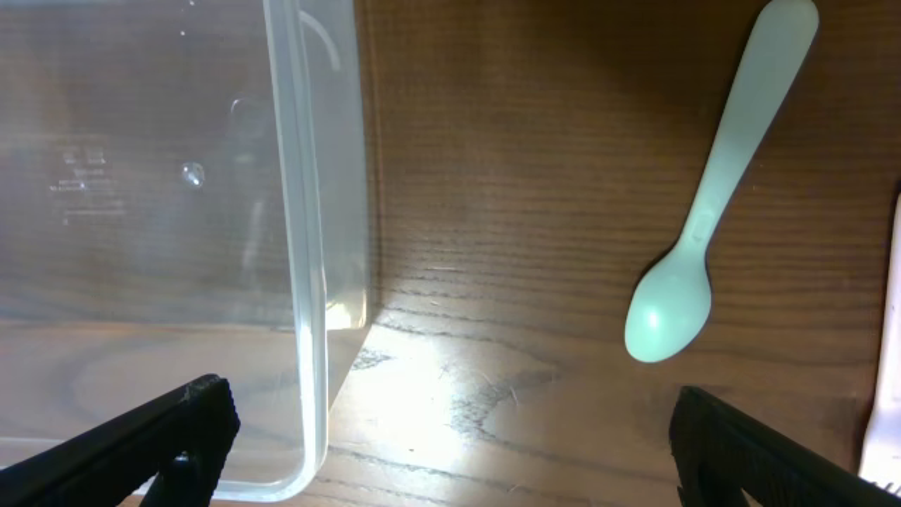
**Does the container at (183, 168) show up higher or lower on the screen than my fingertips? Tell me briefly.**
In the picture, the container at (183, 168) appears higher than the fingertips.

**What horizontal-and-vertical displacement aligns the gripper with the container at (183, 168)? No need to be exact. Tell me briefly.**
That's 0.13 meters to the left and 0.02 meters up.

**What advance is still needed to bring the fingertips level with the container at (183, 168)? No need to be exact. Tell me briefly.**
The container at (183, 168) is 0.14 meters ahead.

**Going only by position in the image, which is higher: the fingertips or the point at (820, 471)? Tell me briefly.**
The fingertips are higher in the image.

